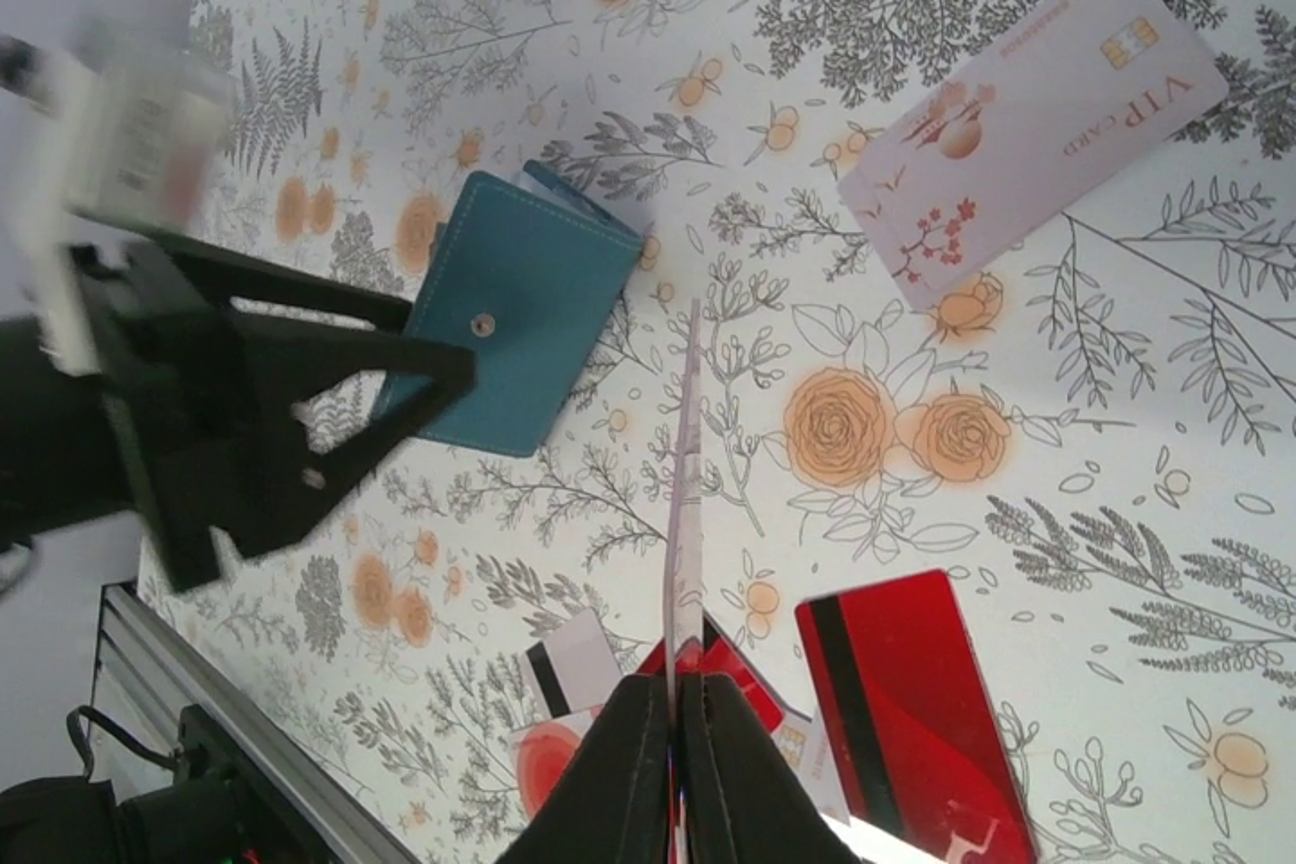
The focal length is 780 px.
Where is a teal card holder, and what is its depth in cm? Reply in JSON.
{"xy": [531, 261], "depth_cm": 27.8}
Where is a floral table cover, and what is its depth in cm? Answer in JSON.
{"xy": [1120, 436], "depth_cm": 20.4}
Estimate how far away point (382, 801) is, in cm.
41.9
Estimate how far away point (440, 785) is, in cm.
38.7
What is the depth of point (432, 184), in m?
0.40
